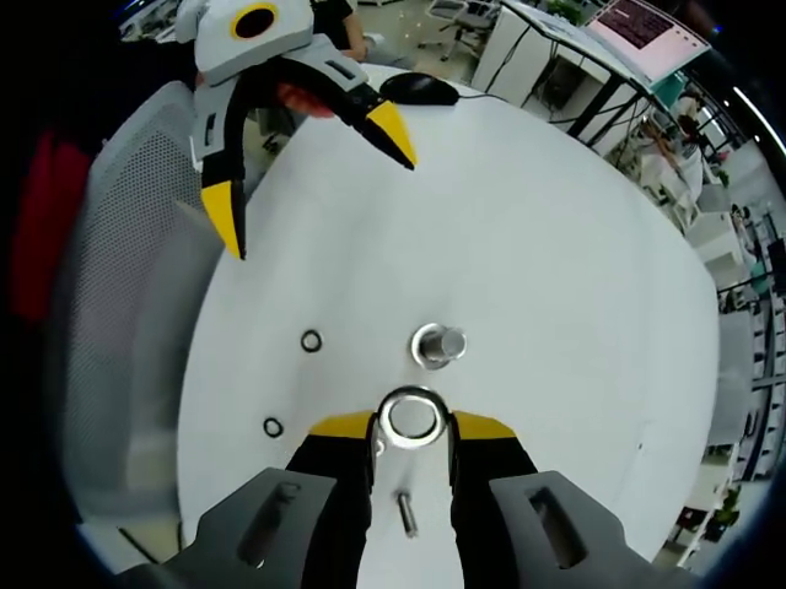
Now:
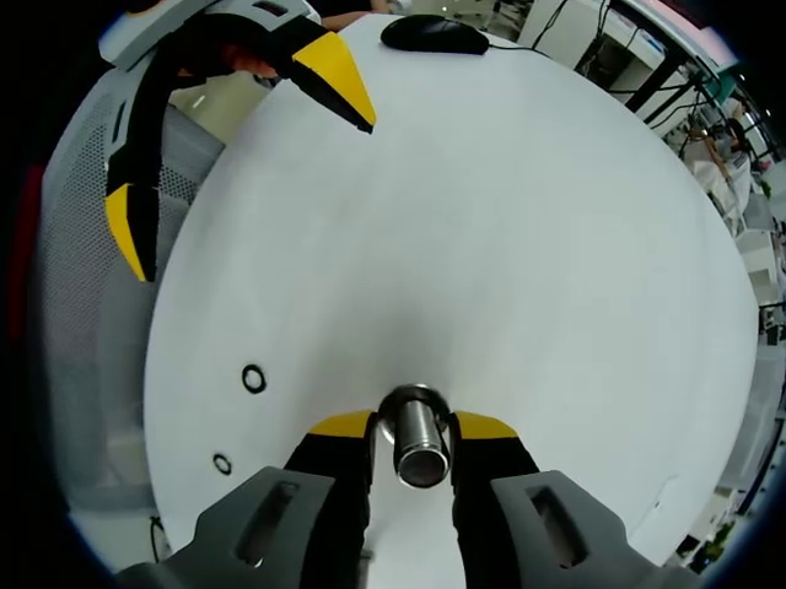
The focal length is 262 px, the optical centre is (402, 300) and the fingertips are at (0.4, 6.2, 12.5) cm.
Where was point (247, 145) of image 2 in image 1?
[289, 168]
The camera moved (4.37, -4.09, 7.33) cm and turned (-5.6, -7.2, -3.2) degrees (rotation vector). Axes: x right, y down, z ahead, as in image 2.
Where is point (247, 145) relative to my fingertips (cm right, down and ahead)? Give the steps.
In image 1: (289, 168)
Lens distortion: too large to triangulate
Depth ≈ 15.5 cm
Right of the camera ≈ -12.4 cm
Down from the camera ≈ -12.4 cm
From the fingertips = (right, down, depth) − fingertips = (-12.4, -12.4, 15.5) − (0.4, 6.2, 12.5) = (-12.8, -18.6, 3.0) cm
Would closing now pinch that exact spot? no
